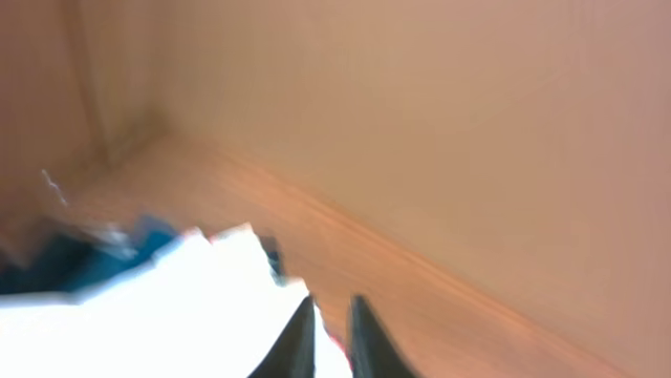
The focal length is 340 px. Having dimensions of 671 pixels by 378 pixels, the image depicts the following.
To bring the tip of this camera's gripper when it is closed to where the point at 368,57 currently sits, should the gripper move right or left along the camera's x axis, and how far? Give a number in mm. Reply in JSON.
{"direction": "right", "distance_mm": 35}

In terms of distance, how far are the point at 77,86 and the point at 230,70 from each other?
0.179 meters

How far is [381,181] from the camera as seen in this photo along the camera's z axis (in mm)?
473

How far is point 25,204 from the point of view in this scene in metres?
0.384

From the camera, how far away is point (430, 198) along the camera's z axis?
1.528ft

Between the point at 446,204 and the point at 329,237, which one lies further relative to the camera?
the point at 329,237

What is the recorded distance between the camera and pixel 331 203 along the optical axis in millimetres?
534

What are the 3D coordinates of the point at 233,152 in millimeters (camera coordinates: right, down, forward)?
(-160, -58, 530)

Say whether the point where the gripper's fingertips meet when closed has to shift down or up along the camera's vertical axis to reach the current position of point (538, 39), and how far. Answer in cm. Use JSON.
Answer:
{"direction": "up", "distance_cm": 16.9}

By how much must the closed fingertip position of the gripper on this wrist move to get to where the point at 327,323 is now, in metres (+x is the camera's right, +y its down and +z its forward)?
(-0.010, 0.134, 0.333)

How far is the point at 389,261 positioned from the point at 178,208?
12.32 inches

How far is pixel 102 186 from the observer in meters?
0.430

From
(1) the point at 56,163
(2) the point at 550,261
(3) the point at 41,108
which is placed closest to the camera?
(3) the point at 41,108

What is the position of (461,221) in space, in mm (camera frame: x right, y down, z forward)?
(175, 43, 474)

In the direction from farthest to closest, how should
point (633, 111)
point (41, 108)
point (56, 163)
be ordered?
point (56, 163), point (41, 108), point (633, 111)

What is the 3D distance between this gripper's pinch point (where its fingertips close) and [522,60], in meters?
0.323

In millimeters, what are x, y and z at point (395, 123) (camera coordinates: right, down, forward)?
(71, -79, 406)

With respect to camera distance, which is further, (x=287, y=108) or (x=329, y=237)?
(x=329, y=237)

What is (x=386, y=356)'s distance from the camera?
62 mm

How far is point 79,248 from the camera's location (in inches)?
14.50

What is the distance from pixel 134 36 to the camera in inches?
17.40

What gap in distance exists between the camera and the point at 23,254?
35.1 cm

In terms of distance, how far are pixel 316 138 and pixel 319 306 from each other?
0.723ft

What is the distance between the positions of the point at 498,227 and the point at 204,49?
44.7cm

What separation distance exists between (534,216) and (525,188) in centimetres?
4.9

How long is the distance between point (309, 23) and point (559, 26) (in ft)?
0.765
